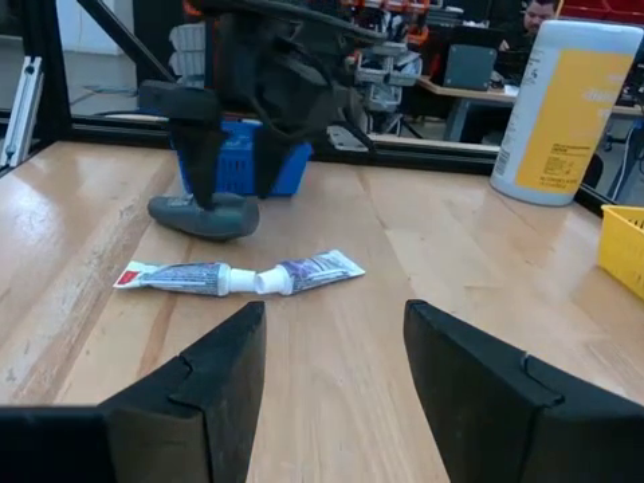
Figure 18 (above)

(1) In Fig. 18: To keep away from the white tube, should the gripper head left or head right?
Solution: Right
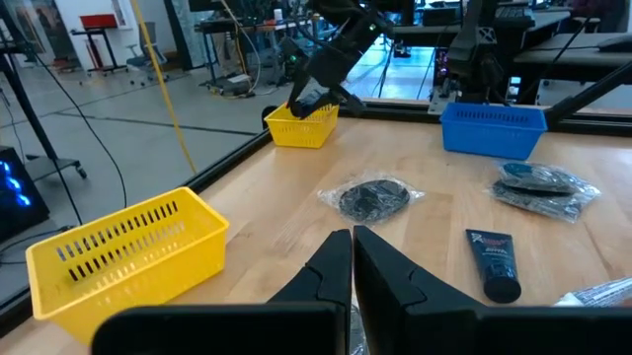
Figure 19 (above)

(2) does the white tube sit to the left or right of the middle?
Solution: Right
